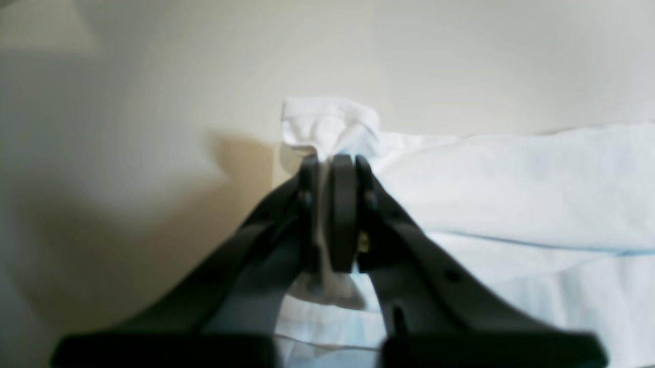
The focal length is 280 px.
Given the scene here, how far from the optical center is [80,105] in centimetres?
23.5

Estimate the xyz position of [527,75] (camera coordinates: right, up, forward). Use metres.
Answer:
(0.110, 0.063, 0.155)

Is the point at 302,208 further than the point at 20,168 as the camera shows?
No

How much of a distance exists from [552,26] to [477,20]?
0.040 m

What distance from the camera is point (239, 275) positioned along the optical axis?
0.204ft

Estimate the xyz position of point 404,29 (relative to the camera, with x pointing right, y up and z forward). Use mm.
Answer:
(45, 99, 174)

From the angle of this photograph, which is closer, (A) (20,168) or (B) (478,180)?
(B) (478,180)

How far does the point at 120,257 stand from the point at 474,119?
0.271m

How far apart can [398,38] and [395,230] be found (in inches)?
5.71

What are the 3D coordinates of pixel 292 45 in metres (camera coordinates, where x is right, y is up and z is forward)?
(-0.028, 0.099, 0.194)

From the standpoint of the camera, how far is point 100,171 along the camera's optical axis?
225 mm

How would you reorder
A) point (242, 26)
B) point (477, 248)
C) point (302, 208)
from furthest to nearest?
point (242, 26), point (477, 248), point (302, 208)

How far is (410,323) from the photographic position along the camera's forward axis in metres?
0.071

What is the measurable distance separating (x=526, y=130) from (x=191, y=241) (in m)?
0.228

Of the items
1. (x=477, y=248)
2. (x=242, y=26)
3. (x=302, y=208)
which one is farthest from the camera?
(x=242, y=26)

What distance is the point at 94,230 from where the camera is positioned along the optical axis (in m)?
0.222

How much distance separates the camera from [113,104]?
229 millimetres

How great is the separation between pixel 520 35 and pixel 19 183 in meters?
0.403

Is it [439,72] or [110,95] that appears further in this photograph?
[110,95]

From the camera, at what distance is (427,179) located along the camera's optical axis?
146 mm

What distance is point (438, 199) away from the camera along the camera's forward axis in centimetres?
14.5

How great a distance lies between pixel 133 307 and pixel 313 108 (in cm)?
20.5

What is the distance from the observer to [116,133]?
0.225m
